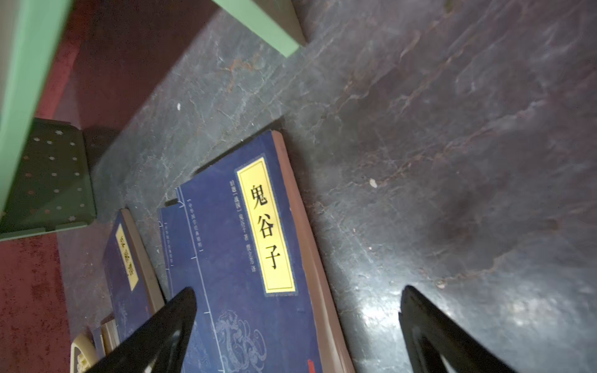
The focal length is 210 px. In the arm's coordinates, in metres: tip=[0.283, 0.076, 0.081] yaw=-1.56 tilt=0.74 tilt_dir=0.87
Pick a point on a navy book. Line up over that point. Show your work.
Navy book: at (241, 250)
Where the gripper would land: (343, 258)
Gap right in the picture ≈ -0.081 m
Gap up in the picture ≈ -0.004 m
Picture right, in the arm's axes = (cos(yaw), sin(yaw)) = (cos(-1.56), sin(-1.56)) = (0.011, -1.000)
Picture up, in the arm's axes = (-sin(yaw), cos(yaw)) = (1.000, 0.011)
Move = gap right × picture right + gap up × picture up = -0.081 × (0.011, -1.000) + (-0.004) × (1.000, 0.011) = (-0.005, 0.081) m
Target = tip + move = (0.283, 0.076) + (-0.005, 0.081) = (0.278, 0.157) m
Distance to move = √((-0.005)² + 0.081²) = 0.081 m
Lined up already (within 0.02 m)? 0.081 ≥ 0.02, so no
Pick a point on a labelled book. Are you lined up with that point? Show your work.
Labelled book: at (133, 286)
Where the gripper would land: (343, 258)
Gap right in the picture ≈ -0.293 m
Gap up in the picture ≈ -0.088 m
Picture right, in the arm's axes = (cos(yaw), sin(yaw)) = (cos(-1.56), sin(-1.56)) = (0.011, -1.000)
Picture up, in the arm's axes = (-sin(yaw), cos(yaw)) = (1.000, 0.011)
Move = gap right × picture right + gap up × picture up = -0.293 × (0.011, -1.000) + (-0.088) × (1.000, 0.011) = (-0.091, 0.292) m
Target = tip + move = (0.283, 0.076) + (-0.091, 0.292) = (0.192, 0.368) m
Distance to move = √((-0.091)² + 0.292²) = 0.306 m
Lined up (within 0.02 m)? 0.306 ≥ 0.02, so no
